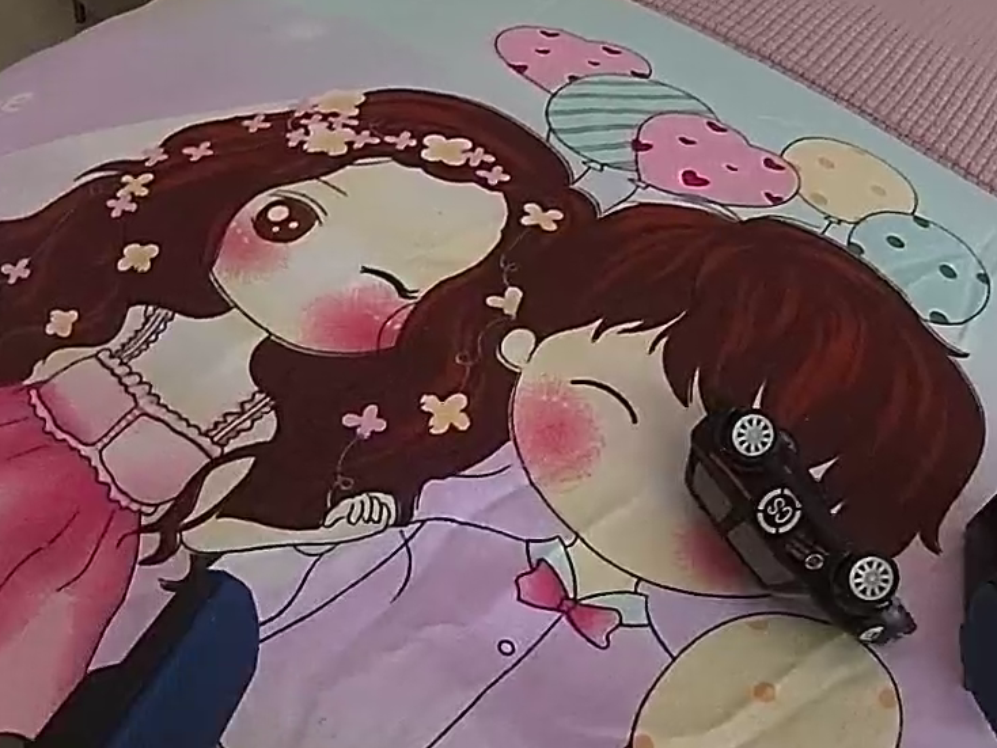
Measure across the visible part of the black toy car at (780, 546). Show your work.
Real span ≈ 2.3 cm
Edges: (752, 570), (828, 508)
Apparent span = sqrt((828 - 752)^2 + (570 - 508)^2) = 98 px
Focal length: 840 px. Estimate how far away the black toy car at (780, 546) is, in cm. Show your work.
Distance = focal length * real span / apparent span = 840 * 2.3 / 98 = 19.7 cm
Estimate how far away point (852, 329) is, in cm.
25.9
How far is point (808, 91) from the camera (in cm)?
38.3
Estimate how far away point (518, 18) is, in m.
0.36
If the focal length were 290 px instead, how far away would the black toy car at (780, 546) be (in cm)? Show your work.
Distance = focal length * real span / apparent span = 290 * 2.3 / 98 = 6.8 cm
